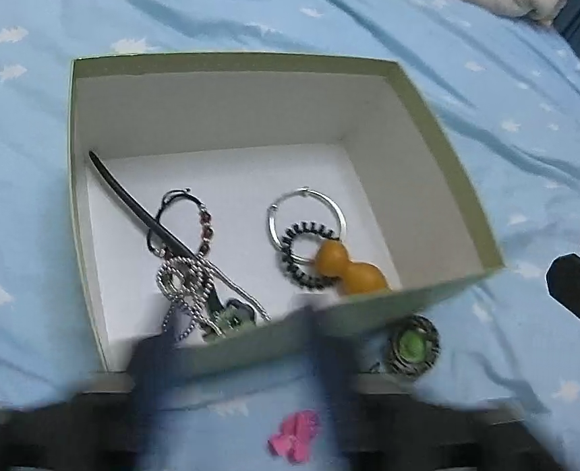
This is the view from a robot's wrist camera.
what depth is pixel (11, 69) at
303 mm
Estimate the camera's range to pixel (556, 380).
347 mm
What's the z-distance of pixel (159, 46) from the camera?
370 mm
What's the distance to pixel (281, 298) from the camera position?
303 mm
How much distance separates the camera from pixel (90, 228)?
268 mm
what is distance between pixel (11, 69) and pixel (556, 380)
618 mm
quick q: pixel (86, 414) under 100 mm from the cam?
yes
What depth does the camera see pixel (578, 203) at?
503 mm
